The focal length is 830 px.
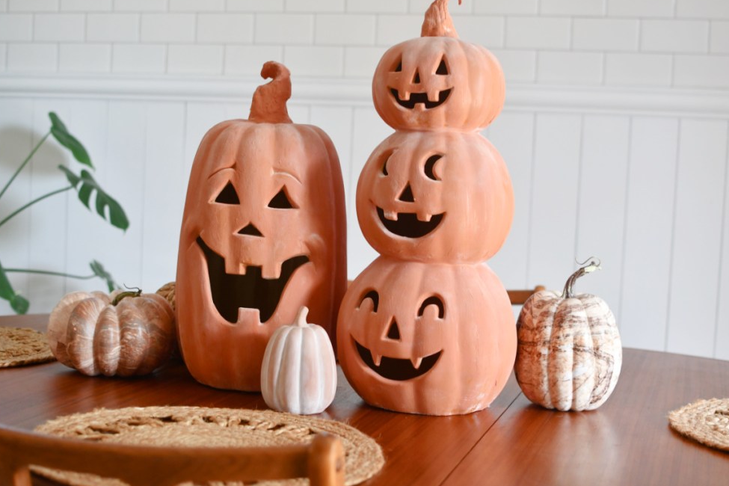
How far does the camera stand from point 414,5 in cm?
254

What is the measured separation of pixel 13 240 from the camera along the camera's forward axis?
2.80 m

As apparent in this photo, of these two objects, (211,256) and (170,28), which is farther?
(170,28)

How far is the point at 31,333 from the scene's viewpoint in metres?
1.53

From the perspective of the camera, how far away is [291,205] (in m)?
1.19

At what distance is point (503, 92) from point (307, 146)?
288 millimetres

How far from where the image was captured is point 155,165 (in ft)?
8.93

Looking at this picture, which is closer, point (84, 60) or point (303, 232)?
point (303, 232)

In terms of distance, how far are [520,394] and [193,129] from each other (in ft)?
5.71

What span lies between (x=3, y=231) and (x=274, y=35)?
1.13 metres

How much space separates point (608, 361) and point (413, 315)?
0.89 ft

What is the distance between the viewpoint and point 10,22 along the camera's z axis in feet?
9.12

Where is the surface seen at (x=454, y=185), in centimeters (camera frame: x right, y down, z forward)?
(12, -7, 107)

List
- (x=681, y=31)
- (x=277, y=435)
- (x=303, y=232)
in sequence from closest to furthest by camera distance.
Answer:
1. (x=277, y=435)
2. (x=303, y=232)
3. (x=681, y=31)

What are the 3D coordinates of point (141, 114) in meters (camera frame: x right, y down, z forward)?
(-0.73, -0.42, 2.72)

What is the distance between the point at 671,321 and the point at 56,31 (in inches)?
84.9

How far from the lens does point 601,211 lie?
2483 mm

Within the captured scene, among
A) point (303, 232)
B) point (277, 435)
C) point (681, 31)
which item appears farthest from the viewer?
point (681, 31)

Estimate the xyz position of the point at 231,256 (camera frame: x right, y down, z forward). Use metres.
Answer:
(-0.19, 0.02, 1.17)

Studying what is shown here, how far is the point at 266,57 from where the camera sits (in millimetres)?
2626

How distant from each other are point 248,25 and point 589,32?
1.04 metres

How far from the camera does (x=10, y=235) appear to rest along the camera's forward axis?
9.19ft
